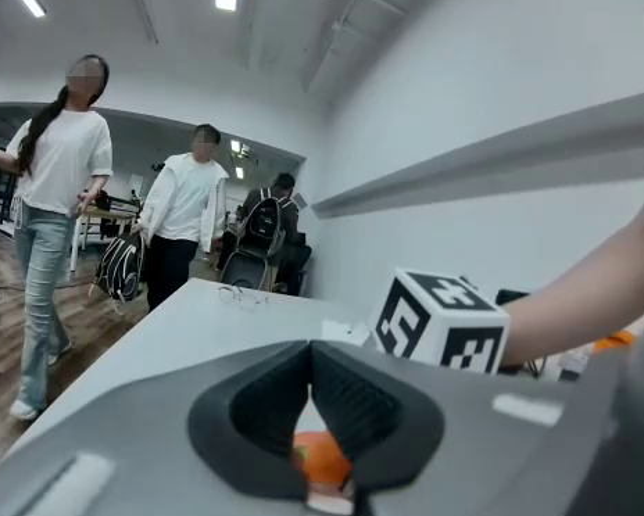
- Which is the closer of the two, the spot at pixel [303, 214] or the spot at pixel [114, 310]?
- The spot at pixel [114, 310]
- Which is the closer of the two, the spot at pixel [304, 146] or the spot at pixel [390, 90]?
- The spot at pixel [390, 90]
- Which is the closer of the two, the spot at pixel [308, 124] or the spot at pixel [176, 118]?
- The spot at pixel [176, 118]
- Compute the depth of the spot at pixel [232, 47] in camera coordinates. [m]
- 1.79 m
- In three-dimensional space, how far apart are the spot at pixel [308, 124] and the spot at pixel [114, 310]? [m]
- 2.95 m
